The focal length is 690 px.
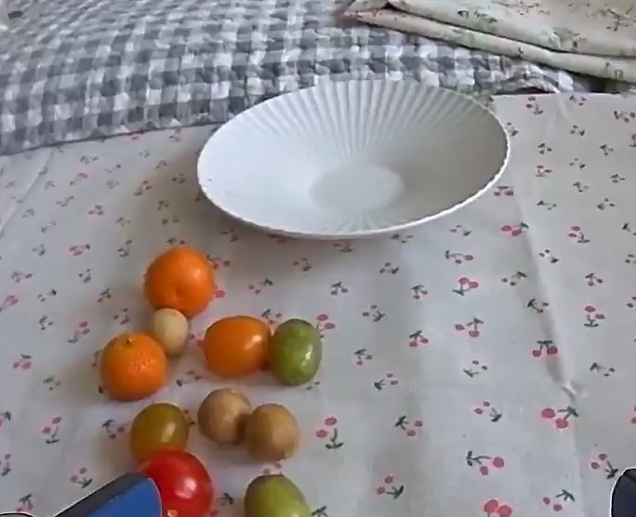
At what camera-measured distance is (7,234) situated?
1.722 ft

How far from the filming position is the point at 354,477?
31.2cm

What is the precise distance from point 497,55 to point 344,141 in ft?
0.579

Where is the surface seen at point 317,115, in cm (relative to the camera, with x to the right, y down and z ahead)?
(-0.1, -11.4, 54.9)

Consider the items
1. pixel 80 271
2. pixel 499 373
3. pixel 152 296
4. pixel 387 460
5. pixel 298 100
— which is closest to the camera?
pixel 387 460

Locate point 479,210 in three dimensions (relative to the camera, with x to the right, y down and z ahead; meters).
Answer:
(0.111, -0.034, 0.472)

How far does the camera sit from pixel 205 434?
33.3 cm

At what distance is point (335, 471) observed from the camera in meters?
0.316

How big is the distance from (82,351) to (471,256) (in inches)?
9.84

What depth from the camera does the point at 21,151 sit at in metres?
0.635

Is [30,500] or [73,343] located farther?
[73,343]

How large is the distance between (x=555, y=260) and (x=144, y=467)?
0.275 metres

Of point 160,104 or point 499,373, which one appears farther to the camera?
point 160,104

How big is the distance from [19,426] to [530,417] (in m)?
0.278

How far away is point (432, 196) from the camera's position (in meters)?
0.463

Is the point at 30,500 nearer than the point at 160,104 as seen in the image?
Yes

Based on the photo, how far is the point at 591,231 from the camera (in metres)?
0.437

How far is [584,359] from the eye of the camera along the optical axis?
346 mm

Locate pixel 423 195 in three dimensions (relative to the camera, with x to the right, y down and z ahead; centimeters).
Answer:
(7.2, -4.3, 47.3)

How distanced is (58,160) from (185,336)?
1.023 ft

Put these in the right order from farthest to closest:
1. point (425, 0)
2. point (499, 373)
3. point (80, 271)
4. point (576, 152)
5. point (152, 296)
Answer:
point (425, 0) > point (576, 152) > point (80, 271) > point (152, 296) > point (499, 373)

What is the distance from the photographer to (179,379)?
376 mm

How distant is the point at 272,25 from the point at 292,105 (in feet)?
0.495
